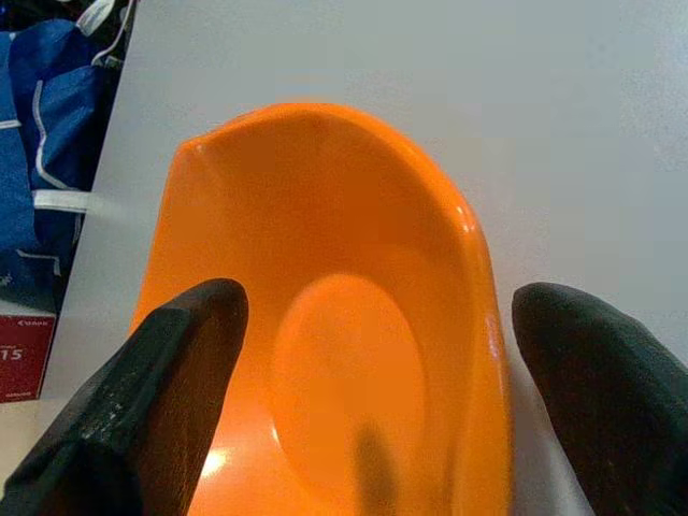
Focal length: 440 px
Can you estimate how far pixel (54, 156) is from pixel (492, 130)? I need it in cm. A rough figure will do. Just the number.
59
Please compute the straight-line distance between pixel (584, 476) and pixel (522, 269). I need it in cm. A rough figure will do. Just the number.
6
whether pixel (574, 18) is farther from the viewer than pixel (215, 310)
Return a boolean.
True
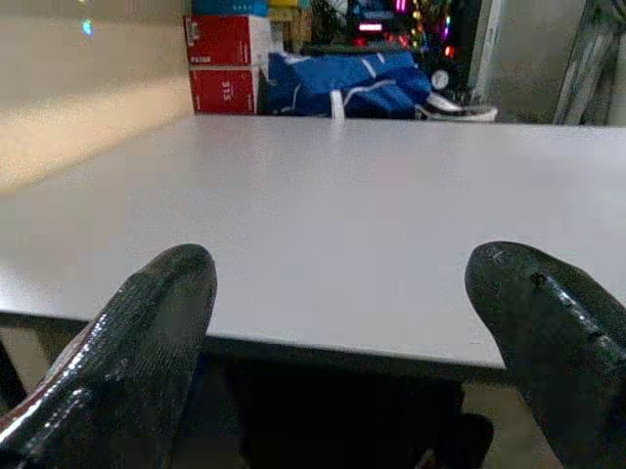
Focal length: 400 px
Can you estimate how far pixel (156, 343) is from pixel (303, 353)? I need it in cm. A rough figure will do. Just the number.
18
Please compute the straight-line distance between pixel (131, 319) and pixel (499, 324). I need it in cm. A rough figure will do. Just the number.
8
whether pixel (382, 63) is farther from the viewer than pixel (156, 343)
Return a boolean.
True
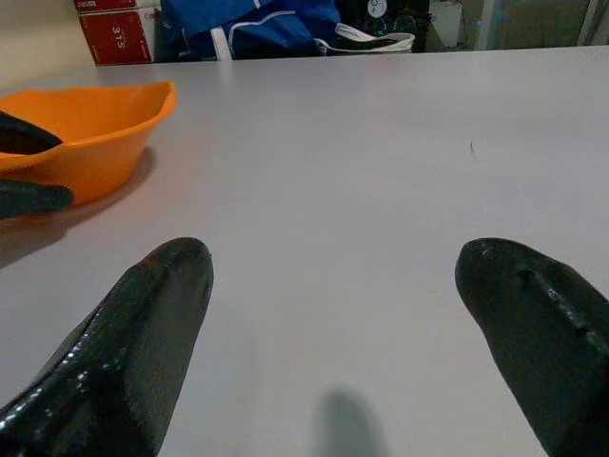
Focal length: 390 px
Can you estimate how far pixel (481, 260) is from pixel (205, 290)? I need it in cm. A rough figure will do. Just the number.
7
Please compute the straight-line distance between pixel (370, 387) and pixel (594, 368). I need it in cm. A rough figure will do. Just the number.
9
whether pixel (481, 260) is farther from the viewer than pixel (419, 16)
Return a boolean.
False
